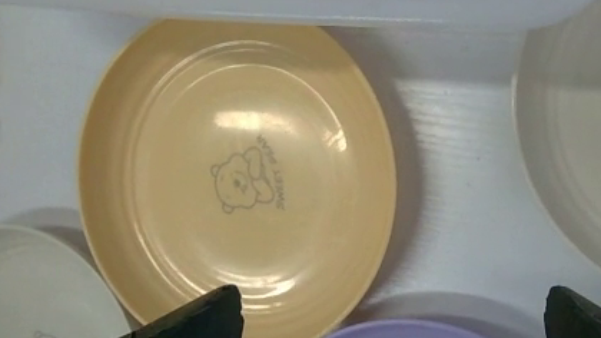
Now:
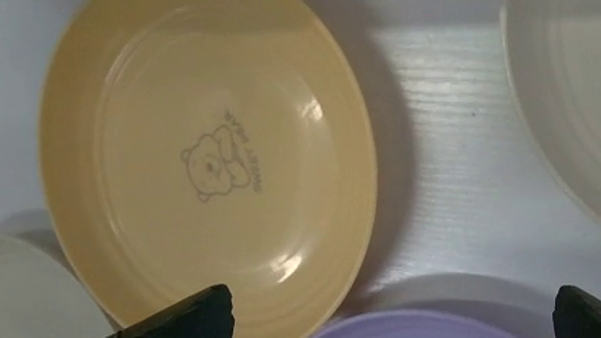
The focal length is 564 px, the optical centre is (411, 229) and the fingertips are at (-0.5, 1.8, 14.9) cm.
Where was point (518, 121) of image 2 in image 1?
[518, 167]
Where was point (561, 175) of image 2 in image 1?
[551, 215]
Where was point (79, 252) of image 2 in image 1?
[103, 248]
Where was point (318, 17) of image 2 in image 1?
[355, 63]
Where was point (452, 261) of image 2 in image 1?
[450, 281]
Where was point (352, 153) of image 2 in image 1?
[371, 181]
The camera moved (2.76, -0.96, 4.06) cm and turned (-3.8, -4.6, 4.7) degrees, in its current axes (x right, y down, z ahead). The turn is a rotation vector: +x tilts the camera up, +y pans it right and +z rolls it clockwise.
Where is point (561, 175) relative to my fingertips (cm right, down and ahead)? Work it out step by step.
Match in image 1: (551, 215)
Lens distortion: small
With the camera's turn undone = (551, 215) rotated by (3.8, 4.6, -4.7) degrees = (598, 163)
Shift in x = 598 - 561 = 37 px
Pixels from centre = 598 - 411 = 187 px
Depth = (focal length × move right - pixels from centre × move ahead) / shift = (564 × 2.76 - 187 × 4.06) / 37 = (1556.64 - 759.22) / 37 = 797.42 / 37 = 21.6 cm
Right of the camera = (x - centre x) × depth / focal length = (561 - 411) × 21.6 / 564 = 5.7 cm
Down from the camera = (y - centre y) × depth / focal length = (175 - 229) × 21.6 / 564 = -2.1 cm
From the fingertips = (right, down, depth) - fingertips = (5.7, -2.1, 21.6) - (-0.5, 1.8, 14.9) = (6.2, -3.9, 6.7) cm
Between the fingers? no
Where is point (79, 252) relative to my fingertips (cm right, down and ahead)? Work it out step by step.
Match in image 1: (103, 248)
Lens distortion: small
With the camera's turn undone = (103, 248) rotated by (3.8, 4.6, -4.7) degrees = (161, 233)
Shift in x = 161 - 79 = 82 px
Pixels from centre = 161 - 411 = -250 px
Depth = (focal length × move right - pixels from centre × move ahead) / shift = (564 × 2.76 - (-250) × 4.06) / 82 = (1556.64 - (-1015)) / 82 = 2571.64 / 82 = 31.4 cm
Right of the camera ≈ -18.7 cm
Down from the camera ≈ 1.3 cm
From the fingertips = (right, down, depth) - fingertips = (-18.7, 1.3, 31.4) - (-0.5, 1.8, 14.9) = (-18.2, -0.5, 16.5) cm
Between the fingers? no
